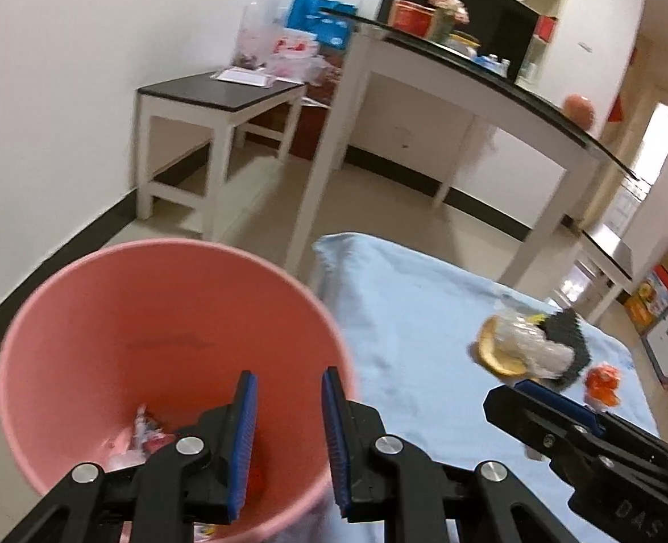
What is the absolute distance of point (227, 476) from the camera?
0.218 feet

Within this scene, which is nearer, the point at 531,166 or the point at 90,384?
the point at 90,384

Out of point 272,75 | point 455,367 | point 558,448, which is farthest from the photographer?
point 272,75

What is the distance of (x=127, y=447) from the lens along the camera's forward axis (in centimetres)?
27.6

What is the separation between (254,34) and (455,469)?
1673 mm

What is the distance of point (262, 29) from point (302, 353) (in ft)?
5.230

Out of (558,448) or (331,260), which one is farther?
(331,260)

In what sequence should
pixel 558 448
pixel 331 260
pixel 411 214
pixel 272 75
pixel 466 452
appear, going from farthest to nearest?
1. pixel 411 214
2. pixel 272 75
3. pixel 331 260
4. pixel 466 452
5. pixel 558 448

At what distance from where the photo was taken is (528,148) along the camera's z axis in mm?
1741

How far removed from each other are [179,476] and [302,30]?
192.5 centimetres

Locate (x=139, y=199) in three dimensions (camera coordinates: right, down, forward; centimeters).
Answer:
(-63.3, -24.6, 101.2)

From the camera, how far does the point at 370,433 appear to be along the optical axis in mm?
87

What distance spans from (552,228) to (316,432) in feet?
2.869

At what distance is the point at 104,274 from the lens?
22.4 centimetres

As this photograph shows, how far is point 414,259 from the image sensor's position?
0.388 metres

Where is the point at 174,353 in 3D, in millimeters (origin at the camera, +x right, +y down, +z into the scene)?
(-156, 80, 312)

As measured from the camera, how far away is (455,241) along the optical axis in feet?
5.532

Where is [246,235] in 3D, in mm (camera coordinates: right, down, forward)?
(-298, -125, 1173)

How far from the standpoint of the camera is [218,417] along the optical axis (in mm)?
88

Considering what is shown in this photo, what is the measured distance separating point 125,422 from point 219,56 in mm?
1388

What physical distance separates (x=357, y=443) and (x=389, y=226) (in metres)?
1.529

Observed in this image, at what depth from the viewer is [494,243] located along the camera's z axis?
6.152 ft

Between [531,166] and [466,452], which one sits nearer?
[466,452]
